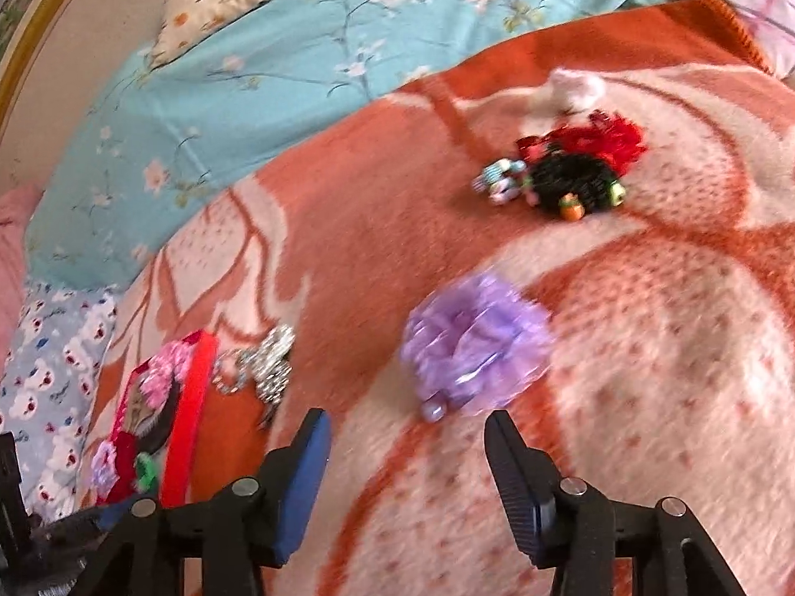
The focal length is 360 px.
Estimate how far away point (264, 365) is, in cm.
31.9
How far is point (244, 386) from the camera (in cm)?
34.7
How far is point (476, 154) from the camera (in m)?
0.30
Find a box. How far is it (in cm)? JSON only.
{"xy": [190, 408], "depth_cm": 32.6}
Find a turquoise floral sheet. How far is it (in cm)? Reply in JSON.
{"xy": [302, 54], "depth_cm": 39.0}
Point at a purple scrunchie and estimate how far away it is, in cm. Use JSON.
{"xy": [476, 346], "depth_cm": 15.8}
